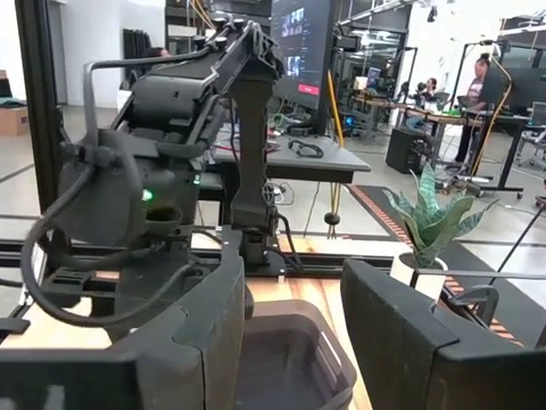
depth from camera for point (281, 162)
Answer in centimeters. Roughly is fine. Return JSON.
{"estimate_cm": 107}

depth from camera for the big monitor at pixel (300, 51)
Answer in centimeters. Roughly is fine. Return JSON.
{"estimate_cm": 108}

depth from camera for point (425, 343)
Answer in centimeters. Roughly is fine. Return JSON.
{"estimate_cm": 6}

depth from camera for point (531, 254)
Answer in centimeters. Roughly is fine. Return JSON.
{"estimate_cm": 311}

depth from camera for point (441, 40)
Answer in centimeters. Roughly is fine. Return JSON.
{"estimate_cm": 505}

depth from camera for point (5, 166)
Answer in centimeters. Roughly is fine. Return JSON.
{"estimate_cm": 383}

